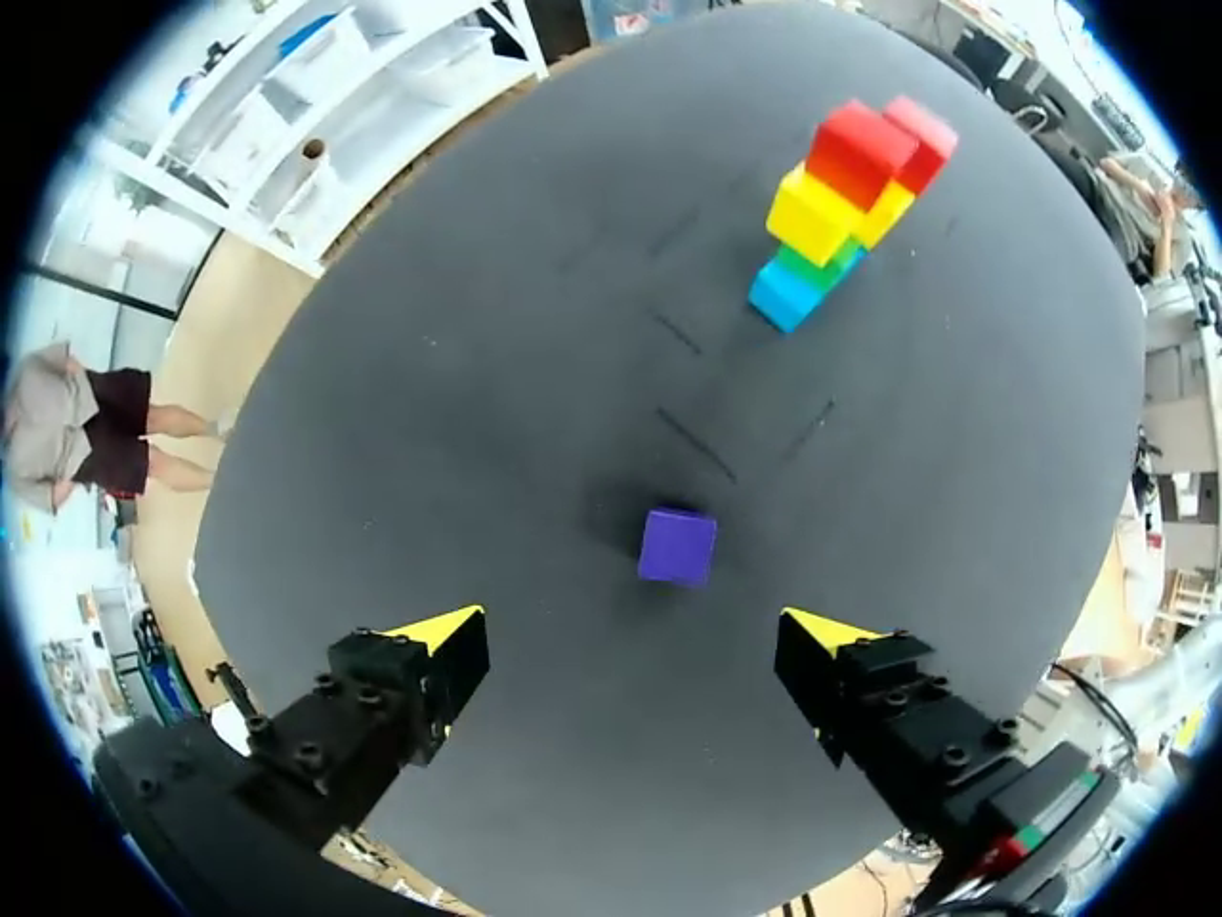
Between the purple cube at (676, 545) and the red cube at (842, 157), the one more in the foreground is the red cube.
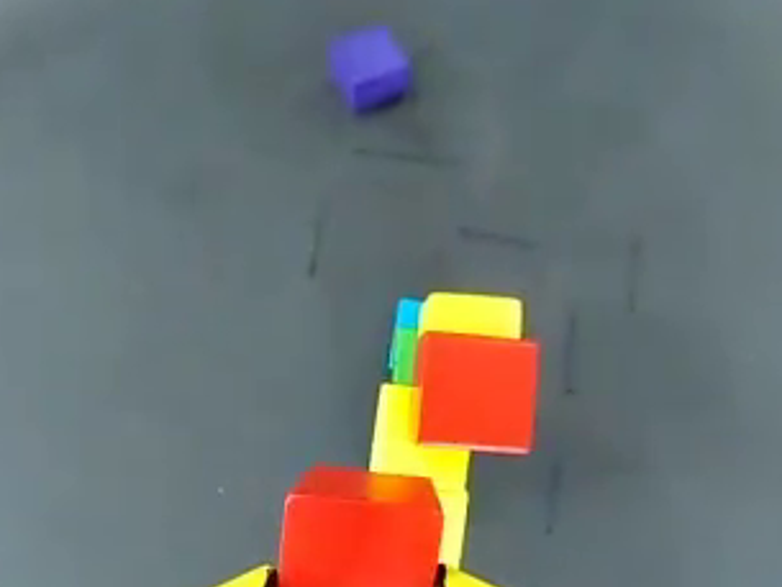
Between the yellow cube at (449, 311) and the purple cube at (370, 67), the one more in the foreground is the yellow cube.
